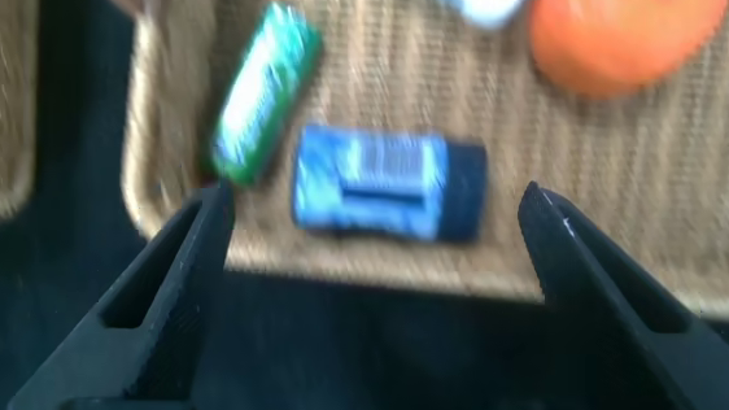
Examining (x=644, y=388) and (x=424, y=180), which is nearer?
(x=644, y=388)

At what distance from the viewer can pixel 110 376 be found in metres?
0.066

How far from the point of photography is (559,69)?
201 millimetres

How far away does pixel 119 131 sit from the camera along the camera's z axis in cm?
21.6

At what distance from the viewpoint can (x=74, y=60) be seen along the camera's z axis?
21.3cm

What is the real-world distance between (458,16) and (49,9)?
0.694 ft

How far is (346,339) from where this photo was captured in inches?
9.07

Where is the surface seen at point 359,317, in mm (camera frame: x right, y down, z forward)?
(-3, 62, 231)

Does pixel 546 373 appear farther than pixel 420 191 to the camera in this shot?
Yes

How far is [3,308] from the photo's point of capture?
0.215 meters

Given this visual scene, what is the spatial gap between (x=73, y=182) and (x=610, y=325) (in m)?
0.245

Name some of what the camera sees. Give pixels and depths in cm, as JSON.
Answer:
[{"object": "orange", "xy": [627, 34], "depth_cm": 17.7}]

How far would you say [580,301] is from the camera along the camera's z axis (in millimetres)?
98

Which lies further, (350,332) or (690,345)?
(350,332)

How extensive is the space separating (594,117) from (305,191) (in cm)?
16.4

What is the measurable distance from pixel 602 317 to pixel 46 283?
0.842 ft

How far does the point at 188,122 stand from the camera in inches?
7.46

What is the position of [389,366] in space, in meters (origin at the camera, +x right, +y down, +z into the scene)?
(0.014, 0.090, 0.232)
